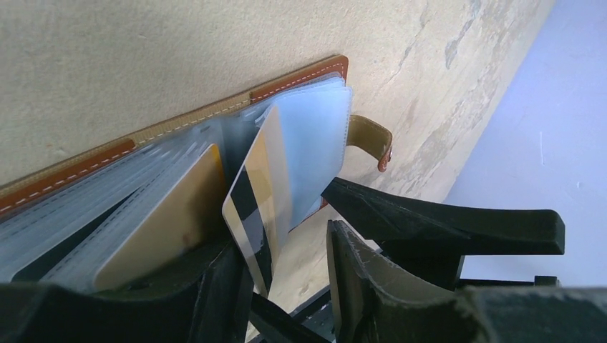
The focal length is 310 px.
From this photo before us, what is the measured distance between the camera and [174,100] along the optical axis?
0.324ft

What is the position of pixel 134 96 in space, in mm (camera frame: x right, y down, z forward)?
(-51, -23, 89)

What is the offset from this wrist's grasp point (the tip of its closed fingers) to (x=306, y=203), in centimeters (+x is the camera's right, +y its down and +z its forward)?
(0.7, -0.7, 3.7)

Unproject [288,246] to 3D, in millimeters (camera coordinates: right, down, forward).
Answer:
(-14, 50, 213)

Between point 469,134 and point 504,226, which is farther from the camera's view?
point 469,134

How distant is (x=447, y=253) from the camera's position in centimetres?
17.3

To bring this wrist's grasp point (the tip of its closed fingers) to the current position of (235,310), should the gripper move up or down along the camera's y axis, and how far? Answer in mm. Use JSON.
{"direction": "down", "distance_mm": 23}

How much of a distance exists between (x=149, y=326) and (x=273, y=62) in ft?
0.330

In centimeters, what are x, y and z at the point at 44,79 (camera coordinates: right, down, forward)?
(-6.3, -2.2, 7.2)

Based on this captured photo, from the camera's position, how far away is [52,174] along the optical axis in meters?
0.082

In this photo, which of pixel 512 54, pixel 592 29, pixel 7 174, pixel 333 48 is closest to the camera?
pixel 7 174

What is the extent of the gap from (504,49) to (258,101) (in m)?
0.392

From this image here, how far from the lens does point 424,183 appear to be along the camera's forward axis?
1.376ft

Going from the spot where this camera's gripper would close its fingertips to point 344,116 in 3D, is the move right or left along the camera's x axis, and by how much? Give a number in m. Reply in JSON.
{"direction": "right", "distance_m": 0.028}

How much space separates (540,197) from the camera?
0.556 metres

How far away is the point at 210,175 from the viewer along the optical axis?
0.376 feet

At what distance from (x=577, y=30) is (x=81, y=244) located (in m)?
0.691

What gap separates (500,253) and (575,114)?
51.4cm

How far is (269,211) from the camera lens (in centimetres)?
13.8

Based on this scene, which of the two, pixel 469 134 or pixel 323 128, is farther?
pixel 469 134

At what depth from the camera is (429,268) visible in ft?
0.600

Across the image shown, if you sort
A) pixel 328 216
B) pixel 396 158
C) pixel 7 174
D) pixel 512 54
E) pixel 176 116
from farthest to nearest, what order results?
pixel 512 54
pixel 396 158
pixel 328 216
pixel 176 116
pixel 7 174

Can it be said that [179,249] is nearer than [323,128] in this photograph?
Yes

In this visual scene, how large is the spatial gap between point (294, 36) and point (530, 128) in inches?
23.24

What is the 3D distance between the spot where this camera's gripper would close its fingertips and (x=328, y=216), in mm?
92

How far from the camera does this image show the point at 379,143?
17.3cm
